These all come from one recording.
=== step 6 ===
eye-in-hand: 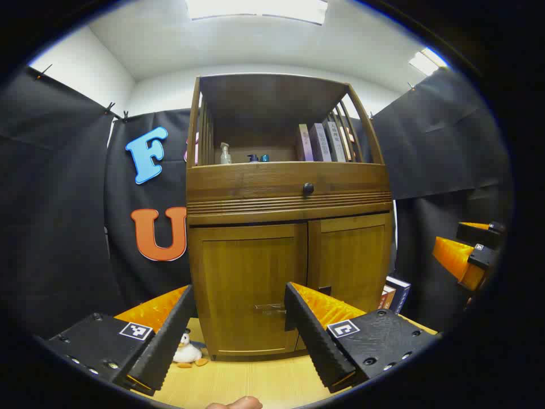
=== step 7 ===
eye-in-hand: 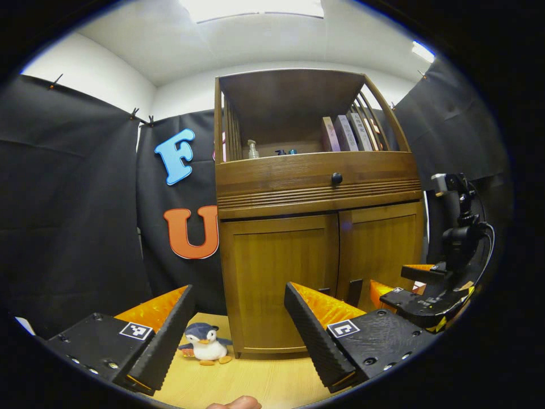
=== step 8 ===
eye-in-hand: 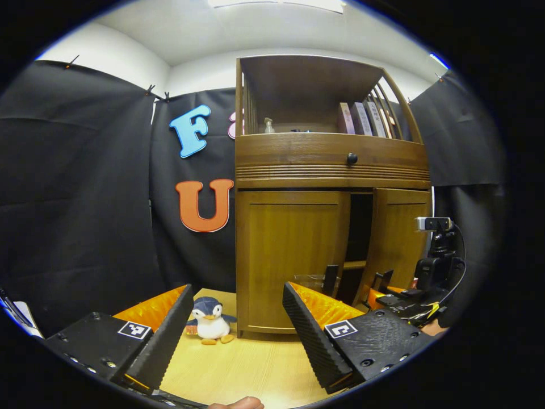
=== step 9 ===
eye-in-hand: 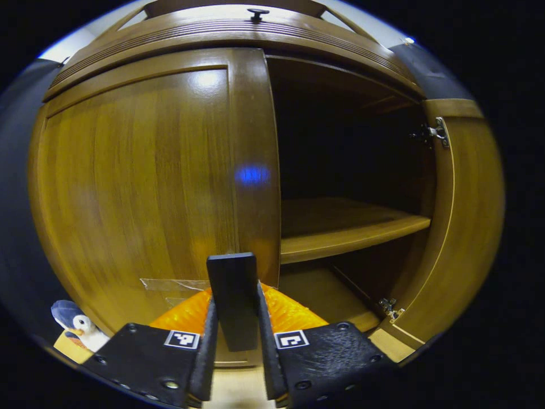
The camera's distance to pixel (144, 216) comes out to 10.8 centimetres.
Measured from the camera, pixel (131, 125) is 9.0 centimetres away.
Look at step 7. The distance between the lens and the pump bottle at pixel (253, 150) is 73.9 centimetres.
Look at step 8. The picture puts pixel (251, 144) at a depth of 40.0 centimetres.
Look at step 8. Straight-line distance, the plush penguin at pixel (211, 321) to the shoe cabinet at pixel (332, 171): 58.1 centimetres.
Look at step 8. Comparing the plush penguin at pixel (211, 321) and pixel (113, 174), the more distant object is pixel (113, 174).
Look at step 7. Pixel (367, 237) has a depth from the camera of 37.7 centimetres.
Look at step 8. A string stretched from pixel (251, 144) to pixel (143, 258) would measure 77.7 centimetres.
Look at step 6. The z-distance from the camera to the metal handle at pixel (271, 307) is 37.3 centimetres.
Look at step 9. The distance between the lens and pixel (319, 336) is 6.0 centimetres.
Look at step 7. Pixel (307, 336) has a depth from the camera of 8.4 centimetres.
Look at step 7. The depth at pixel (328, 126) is 64.6 centimetres.
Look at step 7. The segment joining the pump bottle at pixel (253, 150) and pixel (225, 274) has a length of 57.1 centimetres.
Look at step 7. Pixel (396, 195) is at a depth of 37.8 centimetres.
